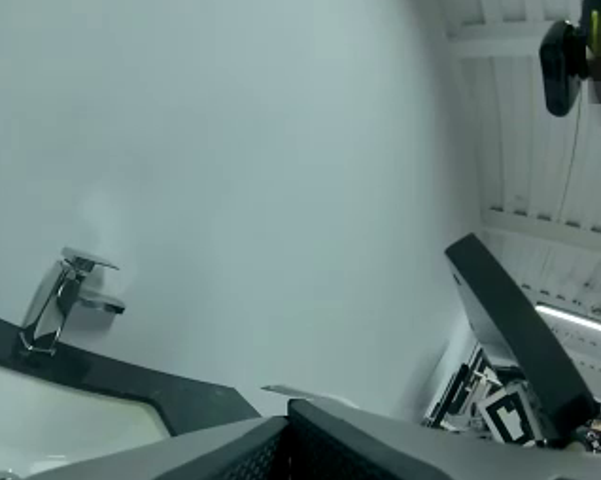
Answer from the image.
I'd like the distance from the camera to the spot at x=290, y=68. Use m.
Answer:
0.658 m
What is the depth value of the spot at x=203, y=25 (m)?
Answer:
0.483 m
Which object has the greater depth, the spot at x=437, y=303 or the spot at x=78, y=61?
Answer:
the spot at x=437, y=303
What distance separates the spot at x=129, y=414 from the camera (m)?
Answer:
0.367 m
